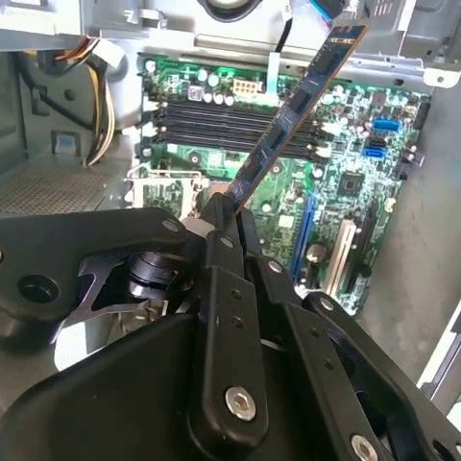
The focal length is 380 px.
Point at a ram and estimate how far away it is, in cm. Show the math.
Position in the image: (294, 106)
Endpoints: (232, 199), (353, 25)
Span in pixels = √((353 - 232)² + (199 - 25)²) = 212 px
True span ≈ 8.0 cm
Distance from the camera = focal length · true span / span in pixels = 380 · 8.0 / 212 = 14.3 cm
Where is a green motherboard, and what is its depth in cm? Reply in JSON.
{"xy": [360, 192], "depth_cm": 35.9}
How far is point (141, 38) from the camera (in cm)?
28.3
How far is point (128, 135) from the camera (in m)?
0.346
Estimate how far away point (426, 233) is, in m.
0.315
